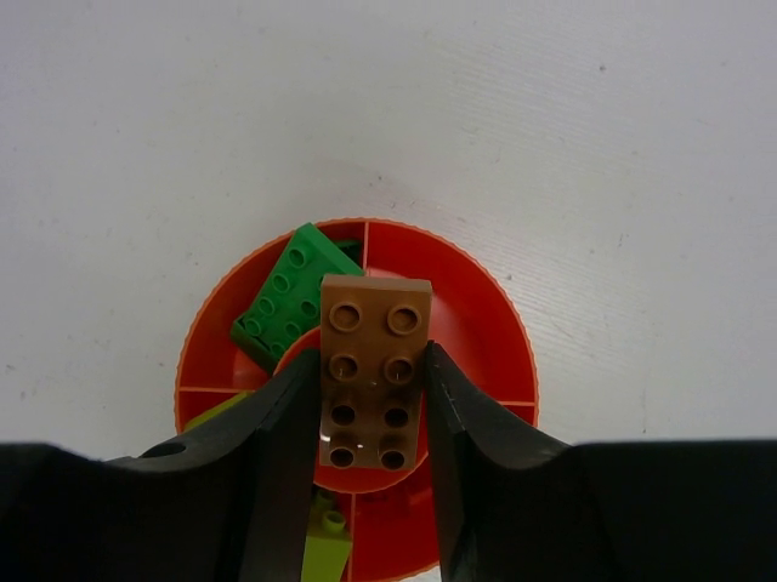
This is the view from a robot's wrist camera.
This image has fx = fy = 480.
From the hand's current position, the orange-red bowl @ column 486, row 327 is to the right.
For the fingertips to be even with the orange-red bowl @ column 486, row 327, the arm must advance 49 millimeters.
